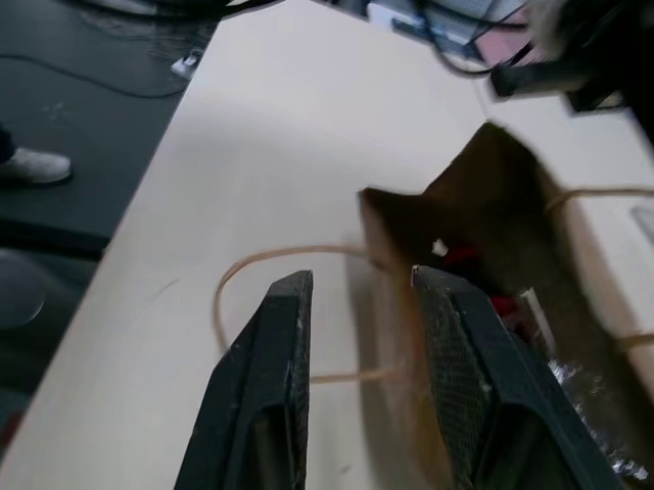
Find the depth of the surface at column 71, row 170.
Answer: Around 110.0 cm.
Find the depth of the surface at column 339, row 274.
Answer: Around 29.0 cm.
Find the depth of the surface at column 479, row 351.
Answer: Around 6.5 cm.
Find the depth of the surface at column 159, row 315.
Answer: Around 23.2 cm.
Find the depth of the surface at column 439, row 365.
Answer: Around 7.7 cm.
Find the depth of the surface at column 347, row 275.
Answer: Around 29.2 cm.
